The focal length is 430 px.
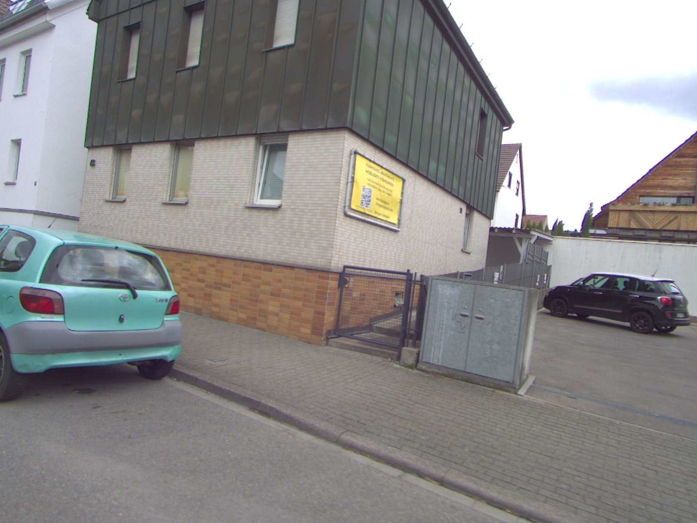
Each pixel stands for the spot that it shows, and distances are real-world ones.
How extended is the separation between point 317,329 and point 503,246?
617 inches

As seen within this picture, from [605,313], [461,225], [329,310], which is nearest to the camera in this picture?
[329,310]

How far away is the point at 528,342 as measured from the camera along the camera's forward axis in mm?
5583

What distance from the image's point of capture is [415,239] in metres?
9.69

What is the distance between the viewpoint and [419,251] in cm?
993

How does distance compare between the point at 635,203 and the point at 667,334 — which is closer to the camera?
the point at 667,334

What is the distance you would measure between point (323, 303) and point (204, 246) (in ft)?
10.4

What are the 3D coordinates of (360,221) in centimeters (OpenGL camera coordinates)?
(21, 69, -768)

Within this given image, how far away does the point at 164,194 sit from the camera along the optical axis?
965 centimetres

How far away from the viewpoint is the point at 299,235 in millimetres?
7508

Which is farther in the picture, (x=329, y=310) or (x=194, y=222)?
(x=194, y=222)

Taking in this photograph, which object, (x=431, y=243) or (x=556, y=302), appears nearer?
(x=431, y=243)

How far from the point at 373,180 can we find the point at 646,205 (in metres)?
23.2

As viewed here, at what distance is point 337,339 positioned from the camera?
23.9ft

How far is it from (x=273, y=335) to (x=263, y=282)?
967 mm

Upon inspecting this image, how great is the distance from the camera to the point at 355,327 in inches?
308

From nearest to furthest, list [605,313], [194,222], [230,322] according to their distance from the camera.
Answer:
[230,322] < [194,222] < [605,313]

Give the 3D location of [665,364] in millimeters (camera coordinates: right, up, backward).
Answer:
(6142, -1912, -8072)

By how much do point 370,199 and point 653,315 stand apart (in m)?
9.80

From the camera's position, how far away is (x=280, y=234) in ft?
25.3

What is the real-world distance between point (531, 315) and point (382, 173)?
3.86 metres

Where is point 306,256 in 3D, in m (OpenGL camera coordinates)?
(-0.70, 0.07, -7.36)

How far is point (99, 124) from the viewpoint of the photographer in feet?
36.8
